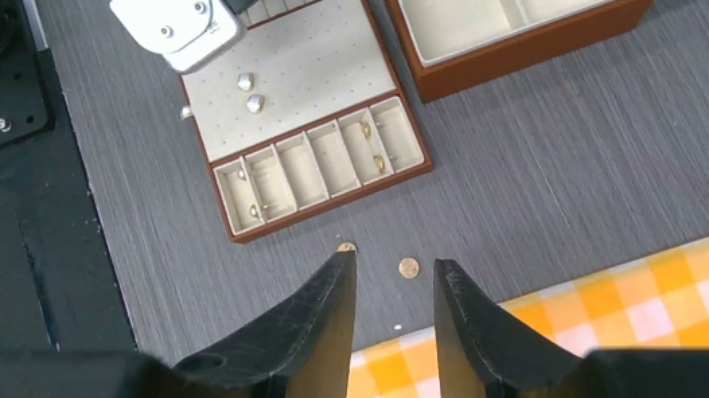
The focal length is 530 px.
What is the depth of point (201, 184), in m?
0.408
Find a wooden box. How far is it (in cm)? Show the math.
Pixel: (332, 137)
Endpoints: (194, 119), (382, 44)
Span in the image = sqrt((382 - 194)**2 + (119 - 44)**2) = 202 px
True span ~ 15.1 cm
Distance = focal length * true span / span in the image = 530 * 15.1 / 202 = 39.6 cm
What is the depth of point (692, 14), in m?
0.397
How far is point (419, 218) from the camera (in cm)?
39.1
